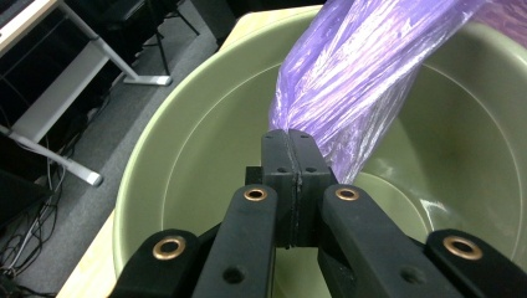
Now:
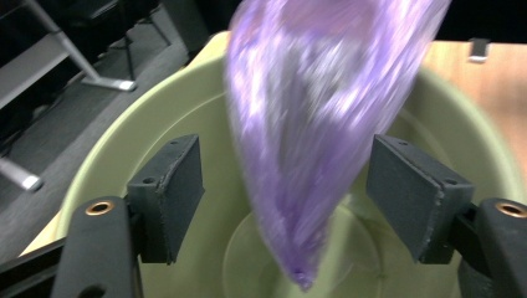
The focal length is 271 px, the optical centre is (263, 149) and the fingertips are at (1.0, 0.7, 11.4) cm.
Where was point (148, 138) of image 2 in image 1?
[186, 127]
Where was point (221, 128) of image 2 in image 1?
[254, 110]
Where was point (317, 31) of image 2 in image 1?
out of view
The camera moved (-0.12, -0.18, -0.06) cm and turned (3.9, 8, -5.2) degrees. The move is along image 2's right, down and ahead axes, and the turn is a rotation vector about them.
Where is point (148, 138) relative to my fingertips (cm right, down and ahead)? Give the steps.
In image 1: (186, 127)
Lens distortion: small
Without the rotation = (186, 127) rotated by (-3.9, -8, 5.2) degrees = (145, 136)
Shift in x = 145 - 148 = -3 px, too small to triangulate
Depth by eye: about 19.6 cm
Right of the camera = (x - centre x) * depth / focal length = (148 - 263) * 19.6 / 271 = -8.3 cm
Down from the camera = (y - centre y) * depth / focal length = (138 - 149) * 19.6 / 271 = -0.8 cm
From the fingertips = (right, down, depth) - fingertips = (-8.3, -0.8, 19.6) - (1.0, 0.7, 11.4) = (-9.3, -1.5, 8.2) cm
Between the fingers? no
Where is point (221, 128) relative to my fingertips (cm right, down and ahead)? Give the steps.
In image 1: (254, 110)
Lens distortion: small
Without the rotation = (254, 110) rotated by (-3.9, -8, 5.2) degrees = (219, 126)
Shift in x = 219 - 221 = -2 px, too small to triangulate
Depth by eye: about 23.9 cm
Right of the camera = (x - centre x) * depth / focal length = (221 - 263) * 23.9 / 271 = -3.7 cm
Down from the camera = (y - centre y) * depth / focal length = (128 - 149) * 23.9 / 271 = -1.9 cm
From the fingertips = (right, down, depth) - fingertips = (-3.7, -1.9, 23.9) - (1.0, 0.7, 11.4) = (-4.7, -2.6, 12.5) cm
Between the fingers? no
